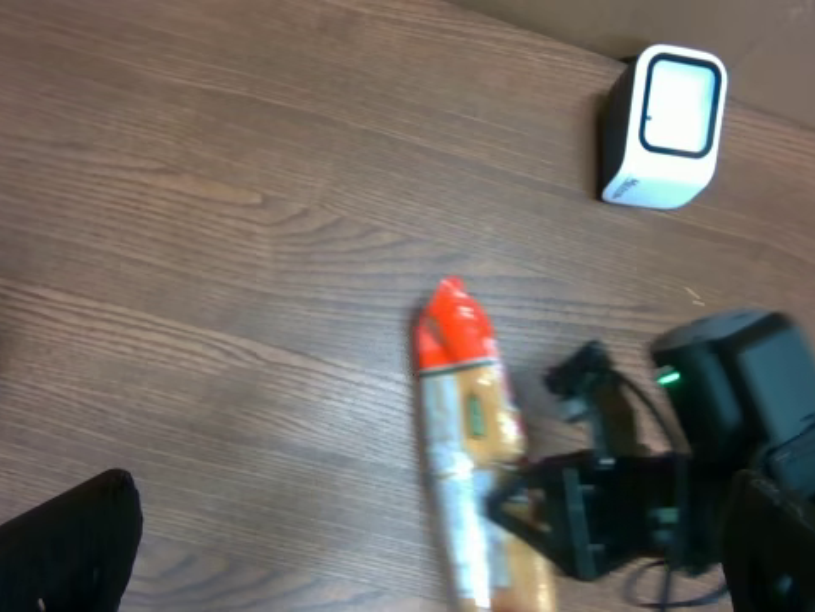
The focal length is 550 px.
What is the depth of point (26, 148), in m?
0.438
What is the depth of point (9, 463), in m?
0.389
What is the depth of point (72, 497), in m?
0.079
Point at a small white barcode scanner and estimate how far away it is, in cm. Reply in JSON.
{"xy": [666, 96], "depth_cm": 47.4}
